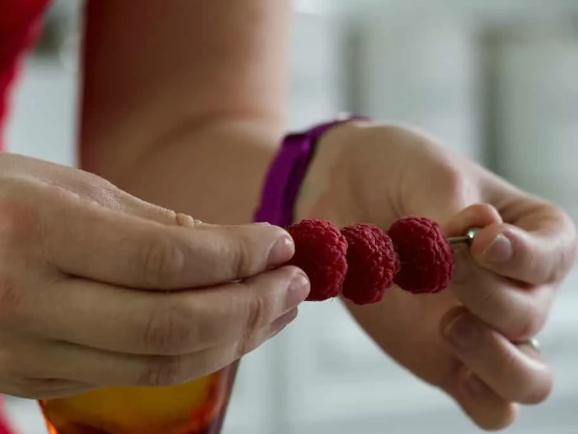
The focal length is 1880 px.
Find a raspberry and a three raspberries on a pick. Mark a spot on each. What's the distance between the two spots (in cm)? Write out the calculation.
Raspberry: pixel (320, 256), depth: about 51.4 cm
Three raspberries on a pick: pixel (372, 258), depth: about 53.5 cm
Difference in the image plane: about 1.6 cm
Depth difference = 53.5 - 51.4 = 2.1 cm
Distance = sqrt(difference in the image plane^2 + depth difference^2) = sqrt(1.6^2 + 2.1^2) = 2.6 cm
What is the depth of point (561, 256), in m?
0.625
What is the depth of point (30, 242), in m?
0.474
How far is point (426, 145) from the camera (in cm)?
65.0
